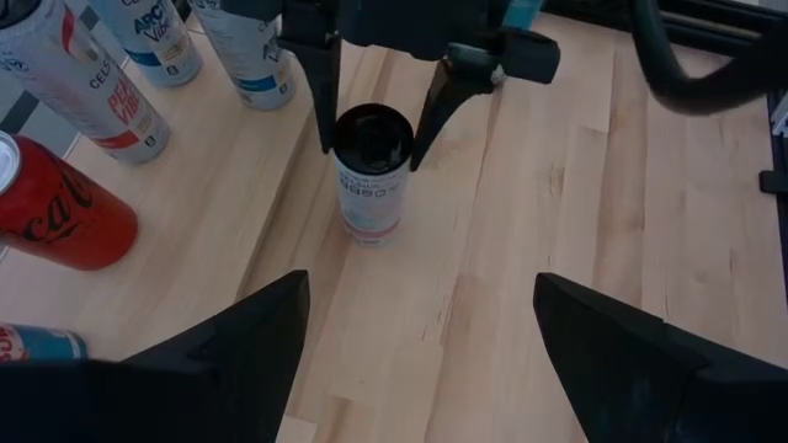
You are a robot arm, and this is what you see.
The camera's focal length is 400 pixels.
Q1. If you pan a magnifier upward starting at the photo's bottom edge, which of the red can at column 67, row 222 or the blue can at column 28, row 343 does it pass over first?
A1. the blue can

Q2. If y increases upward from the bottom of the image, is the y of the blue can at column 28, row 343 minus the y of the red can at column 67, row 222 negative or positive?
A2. negative

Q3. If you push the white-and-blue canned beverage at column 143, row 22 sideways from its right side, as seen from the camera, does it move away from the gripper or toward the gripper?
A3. away from the gripper

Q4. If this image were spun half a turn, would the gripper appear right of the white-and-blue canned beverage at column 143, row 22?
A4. no

